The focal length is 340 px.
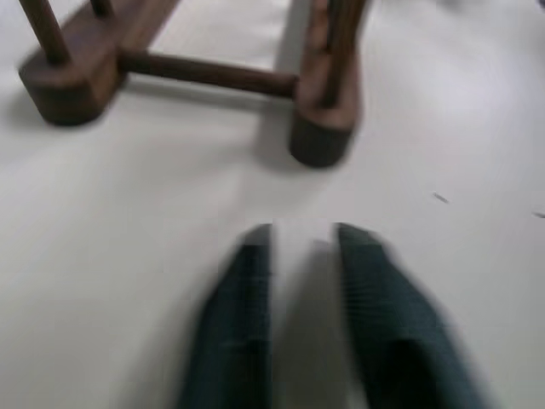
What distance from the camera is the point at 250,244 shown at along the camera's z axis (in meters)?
0.089

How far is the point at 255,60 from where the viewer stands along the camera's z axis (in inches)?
6.22

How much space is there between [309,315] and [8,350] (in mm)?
74

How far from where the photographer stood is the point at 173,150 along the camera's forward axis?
0.397 ft

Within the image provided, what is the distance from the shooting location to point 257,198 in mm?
113

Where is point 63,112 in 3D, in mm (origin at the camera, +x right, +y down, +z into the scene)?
(-74, -33, 118)

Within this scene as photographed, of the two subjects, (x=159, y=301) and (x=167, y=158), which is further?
(x=167, y=158)

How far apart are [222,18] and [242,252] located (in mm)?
149

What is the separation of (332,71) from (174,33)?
0.346 feet

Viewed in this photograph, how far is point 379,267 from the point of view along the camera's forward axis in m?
0.075

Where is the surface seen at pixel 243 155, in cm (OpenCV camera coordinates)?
(-1.1, -1.9, 12.4)

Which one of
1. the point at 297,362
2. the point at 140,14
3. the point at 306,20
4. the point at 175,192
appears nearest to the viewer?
the point at 297,362

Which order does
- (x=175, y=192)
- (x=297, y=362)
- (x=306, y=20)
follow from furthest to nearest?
(x=306, y=20) > (x=175, y=192) > (x=297, y=362)

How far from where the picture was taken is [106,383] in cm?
7.6

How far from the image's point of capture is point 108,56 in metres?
0.124

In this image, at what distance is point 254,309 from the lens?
67 millimetres

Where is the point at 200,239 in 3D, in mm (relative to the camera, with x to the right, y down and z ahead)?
(-22, 10, 101)

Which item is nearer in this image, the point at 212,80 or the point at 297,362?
the point at 297,362

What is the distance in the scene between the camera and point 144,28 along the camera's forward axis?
5.80 inches

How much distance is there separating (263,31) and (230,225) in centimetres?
12.1

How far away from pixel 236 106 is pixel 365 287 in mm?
95

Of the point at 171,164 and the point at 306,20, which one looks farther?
the point at 306,20
